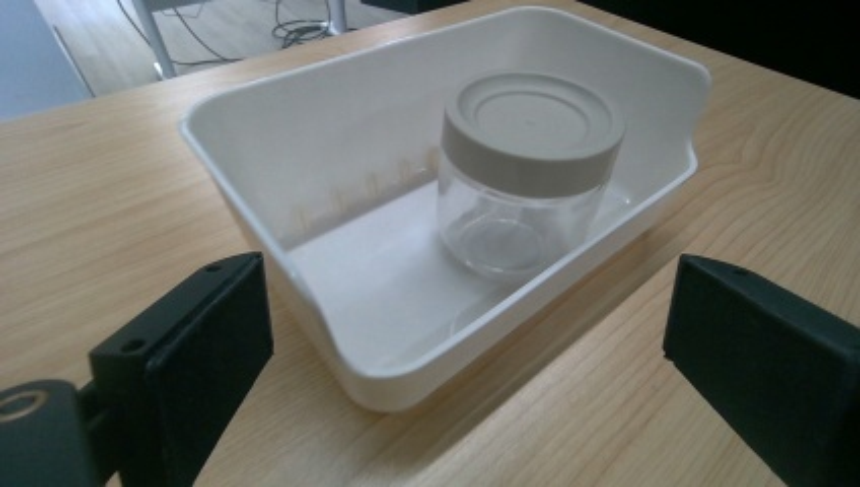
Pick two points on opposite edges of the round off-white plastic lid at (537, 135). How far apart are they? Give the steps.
Actual size ≈ 7.4 cm
Opposite edges: (444, 112), (615, 155)
Size in pixels = √((615 - 444)² + (155 - 112)²) = 176 px
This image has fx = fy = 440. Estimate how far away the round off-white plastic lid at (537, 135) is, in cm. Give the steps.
Depth = focal length × actual size / size in pixels = 440 × 7.4 / 176 = 18.5 cm
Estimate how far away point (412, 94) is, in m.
0.260
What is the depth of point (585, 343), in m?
0.219
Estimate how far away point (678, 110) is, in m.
0.242
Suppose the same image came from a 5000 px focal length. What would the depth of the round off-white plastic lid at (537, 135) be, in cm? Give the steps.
Depth = focal length × actual size / size in pixels = 5000 × 7.4 / 176 = 210.2 cm
